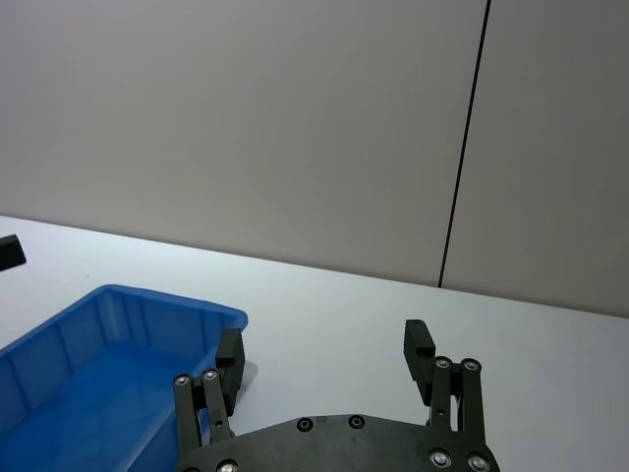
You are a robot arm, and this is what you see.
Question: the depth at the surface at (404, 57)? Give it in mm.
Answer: 471

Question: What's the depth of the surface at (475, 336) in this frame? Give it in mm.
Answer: 463

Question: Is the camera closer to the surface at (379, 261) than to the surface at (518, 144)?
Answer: No

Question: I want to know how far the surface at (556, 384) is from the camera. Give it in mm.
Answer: 394

